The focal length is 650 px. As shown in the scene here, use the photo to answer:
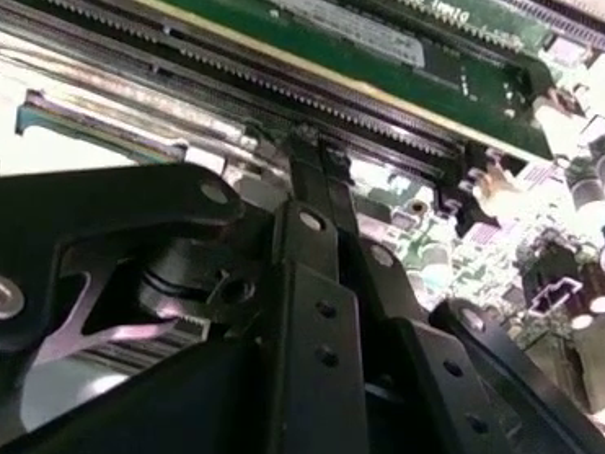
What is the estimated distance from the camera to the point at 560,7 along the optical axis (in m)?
0.12

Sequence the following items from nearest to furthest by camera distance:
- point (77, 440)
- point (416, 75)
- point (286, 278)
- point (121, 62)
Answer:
point (77, 440)
point (286, 278)
point (416, 75)
point (121, 62)

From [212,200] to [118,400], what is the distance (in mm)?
49

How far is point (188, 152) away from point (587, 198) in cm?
9.4

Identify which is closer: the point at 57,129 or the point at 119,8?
the point at 119,8

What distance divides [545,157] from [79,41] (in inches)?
3.86

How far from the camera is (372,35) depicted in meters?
0.12

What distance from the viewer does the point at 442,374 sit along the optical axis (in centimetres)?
8.9

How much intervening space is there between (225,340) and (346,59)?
0.05 m

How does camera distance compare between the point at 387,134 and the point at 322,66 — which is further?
the point at 387,134

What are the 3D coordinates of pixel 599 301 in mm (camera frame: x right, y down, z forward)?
(75, 19, 169)

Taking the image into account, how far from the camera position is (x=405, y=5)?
0.13 metres

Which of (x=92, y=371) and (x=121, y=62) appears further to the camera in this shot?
(x=92, y=371)

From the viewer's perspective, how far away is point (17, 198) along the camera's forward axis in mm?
85

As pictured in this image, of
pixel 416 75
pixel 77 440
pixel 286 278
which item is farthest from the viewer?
pixel 416 75

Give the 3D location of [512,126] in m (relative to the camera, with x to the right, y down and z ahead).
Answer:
(0.037, -0.018, 0.117)

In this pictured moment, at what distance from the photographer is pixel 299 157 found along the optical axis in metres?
0.14

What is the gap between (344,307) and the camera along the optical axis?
3.67 inches

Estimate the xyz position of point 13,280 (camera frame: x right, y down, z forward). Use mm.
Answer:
(-33, 6, 73)

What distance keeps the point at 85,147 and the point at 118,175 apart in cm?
5.9

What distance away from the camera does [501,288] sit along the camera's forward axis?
0.19 meters

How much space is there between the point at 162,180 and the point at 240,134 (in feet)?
0.17

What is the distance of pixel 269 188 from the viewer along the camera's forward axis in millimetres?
134
